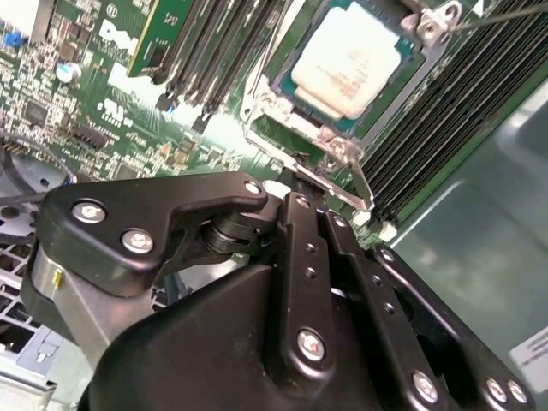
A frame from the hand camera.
does the surface at (404,80) sit closer to the lens than the surface at (377,236) does

Yes.

Camera-to-surface at (267,67) range? Use centimeters. No need to be exact.

17

how far is the surface at (390,300) from the surface at (377,236) in real life
Use centimeters. No need to be exact.

14

